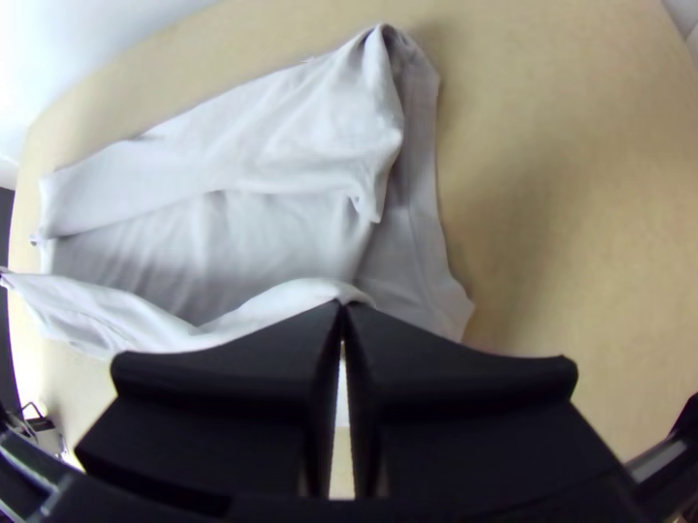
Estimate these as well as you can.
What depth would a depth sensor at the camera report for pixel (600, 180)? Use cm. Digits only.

18.1

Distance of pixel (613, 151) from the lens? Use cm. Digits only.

17.7

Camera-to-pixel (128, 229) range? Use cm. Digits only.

30.1

